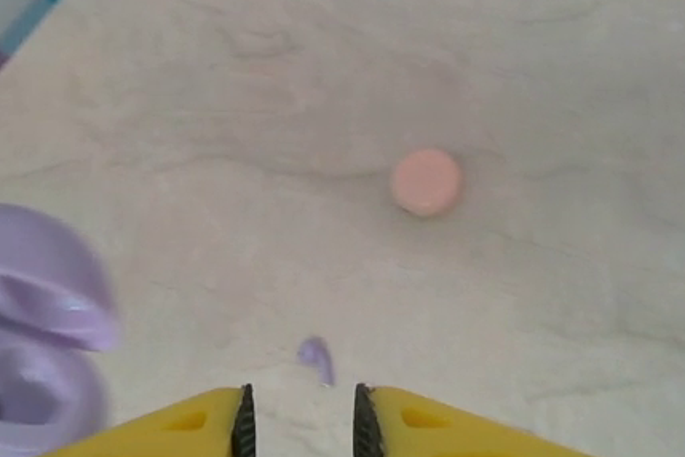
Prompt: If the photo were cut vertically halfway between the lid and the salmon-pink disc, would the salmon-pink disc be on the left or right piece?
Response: right

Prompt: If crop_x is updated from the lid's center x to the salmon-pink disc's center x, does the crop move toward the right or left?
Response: right

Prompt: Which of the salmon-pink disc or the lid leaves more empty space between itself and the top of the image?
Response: the lid

